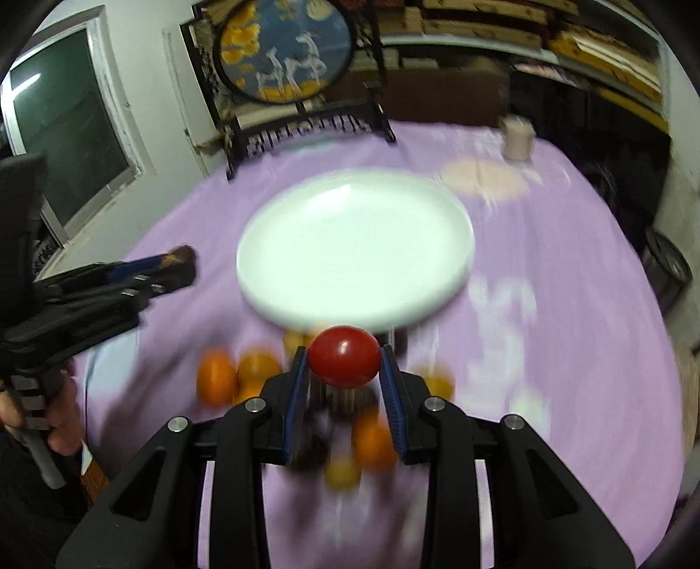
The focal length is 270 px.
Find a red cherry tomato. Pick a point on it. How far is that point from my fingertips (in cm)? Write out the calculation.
Where the fingertips would meet: at (348, 360), depth ≈ 12.9 cm
Red cherry tomato: at (344, 354), depth ≈ 10.8 cm
Ahead = object depth - fingertip depth = 10.8 - 12.9 = -2.1 cm
Right of the fingertips ≈ -0.2 cm
Down from the fingertips ≈ -0.8 cm
Total distance = √(ahead² + right² + down²) = √((-2.1)² + (-0.2)² + (-0.8)²) = 2.3 cm
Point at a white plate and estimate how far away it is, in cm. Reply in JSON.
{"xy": [370, 250], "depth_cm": 29.1}
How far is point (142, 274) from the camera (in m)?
0.127
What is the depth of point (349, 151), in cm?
52.6
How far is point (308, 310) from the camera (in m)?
0.246
